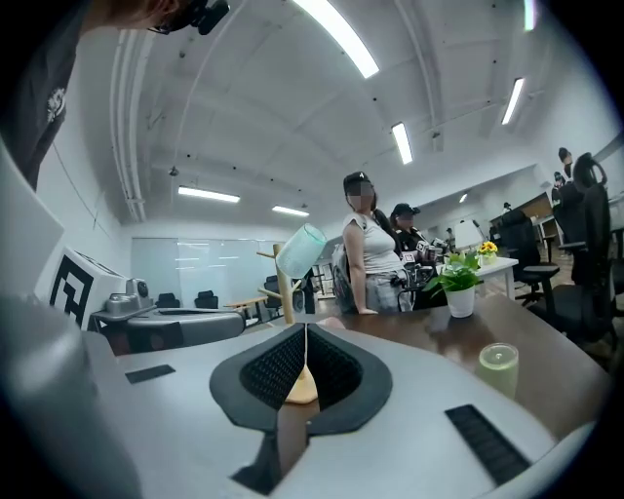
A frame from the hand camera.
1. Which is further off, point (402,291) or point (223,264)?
point (223,264)
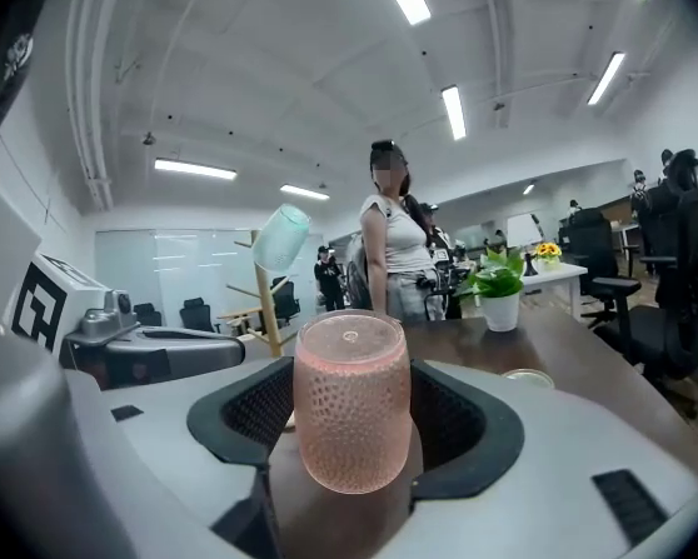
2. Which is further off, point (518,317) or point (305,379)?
point (518,317)
